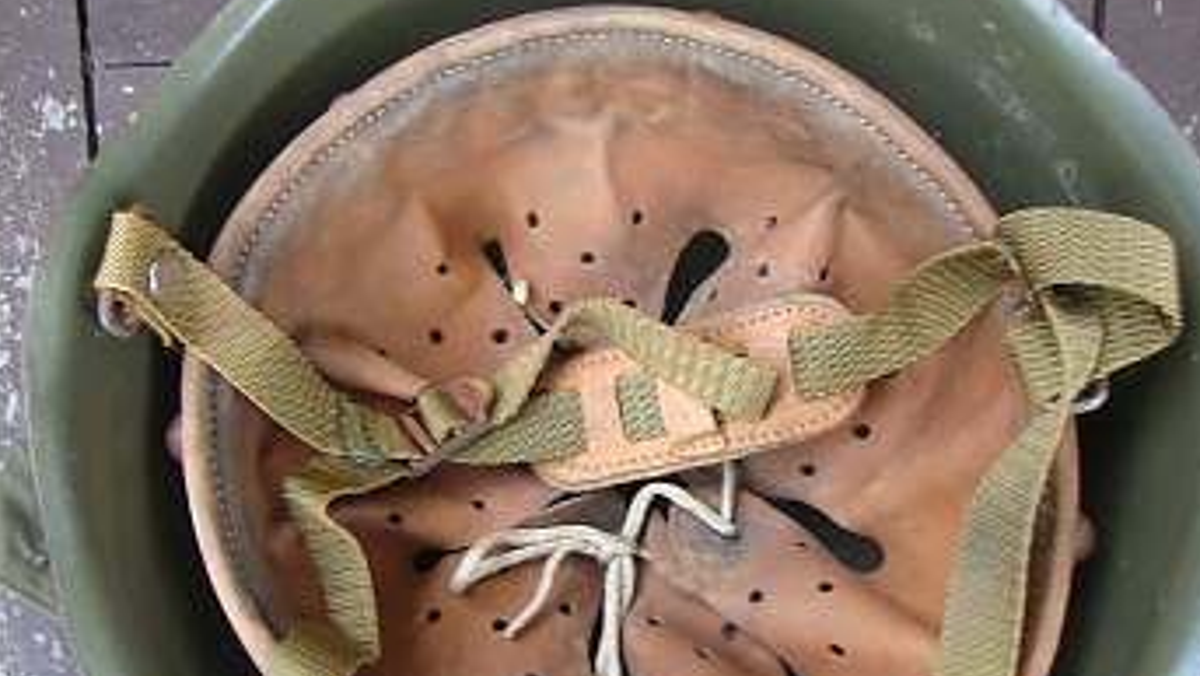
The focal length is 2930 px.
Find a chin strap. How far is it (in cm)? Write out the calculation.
Position in the image: (516, 418)
Edge pixels: (117, 323), (1177, 334)
Size in pixels = √((1177 - 117)² + (334 - 323)²) = 1060 px
Physical size ≈ 20.8 cm
Distance = focal length × physical size / size in pixels = 2930 × 20.8 / 1060 = 57.5 cm
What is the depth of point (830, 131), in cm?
60.4
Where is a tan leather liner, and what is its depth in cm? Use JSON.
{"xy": [477, 281], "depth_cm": 63.5}
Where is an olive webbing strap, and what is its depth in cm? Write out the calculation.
Position in the image: (383, 432)
Edge pixels: (103, 299), (753, 418)
Size in pixels = √((753 - 103)² + (418 - 299)²) = 661 px
Physical size ≈ 13.2 cm
Distance = focal length × physical size / size in pixels = 2930 × 13.2 / 661 = 58.5 cm
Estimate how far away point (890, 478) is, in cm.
62.4
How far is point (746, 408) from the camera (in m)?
0.601
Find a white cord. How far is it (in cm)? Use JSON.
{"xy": [613, 593], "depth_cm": 63.1}
